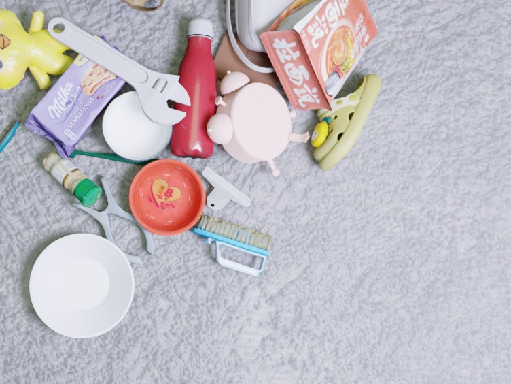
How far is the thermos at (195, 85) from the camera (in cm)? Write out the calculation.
Edges: (205, 18), (191, 157)
Physical size across the view ≈ 23.9 cm
Size in pixels = √((205 − 191)² + (157 − 18)²) = 140 px
Focal length ≈ 620 px
Distance from the camera = focal length × physical size / size in pixels = 620 × 23.9 / 140 = 105.8 cm
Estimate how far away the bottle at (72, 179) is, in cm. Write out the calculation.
Edges: (47, 155), (97, 201)
Physical size across the view ≈ 11.4 cm
Size in pixels = √((97 − 47)² + (201 − 155)²) = 68 px
Distance from the camera = focal length × physical size / size in pixels = 620 × 11.4 / 68 = 103.9 cm
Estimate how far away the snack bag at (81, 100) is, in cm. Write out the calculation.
Edges: (101, 66), (46, 137)
Physical size across the view ≈ 15.3 cm
Size in pixels = √((101 − 46)² + (137 − 66)²) = 90 px
Distance from the camera = focal length × physical size / size in pixels = 620 × 15.3 / 90 = 105.4 cm
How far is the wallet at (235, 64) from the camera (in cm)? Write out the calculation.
Edges: (214, 66), (276, 75)
Physical size across the view ≈ 11.1 cm
Size in pixels = √((276 − 214)² + (75 − 66)²) = 63 px
Distance from the camera = focal length × physical size / size in pixels = 620 × 11.1 / 63 = 109.2 cm
